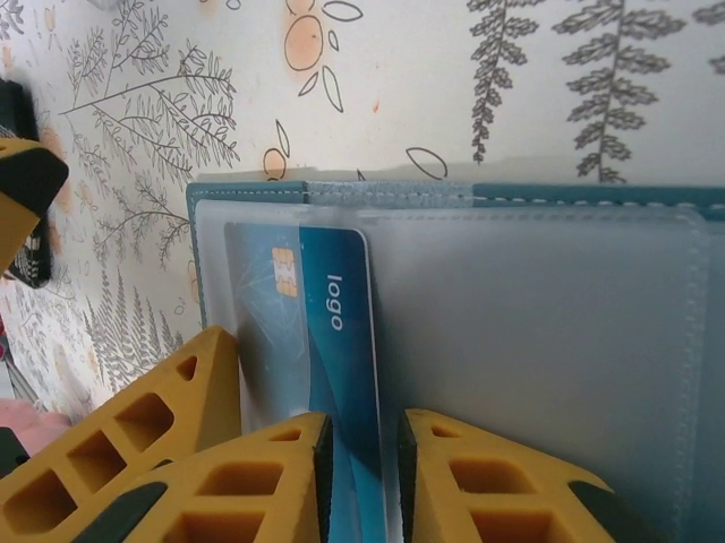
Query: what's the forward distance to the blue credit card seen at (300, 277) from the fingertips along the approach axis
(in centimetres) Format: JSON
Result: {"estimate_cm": 2.5}
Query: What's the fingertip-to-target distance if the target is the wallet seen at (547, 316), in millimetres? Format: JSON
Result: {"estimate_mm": 45}
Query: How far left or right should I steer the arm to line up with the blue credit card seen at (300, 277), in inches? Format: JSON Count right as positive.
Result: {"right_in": -0.6}
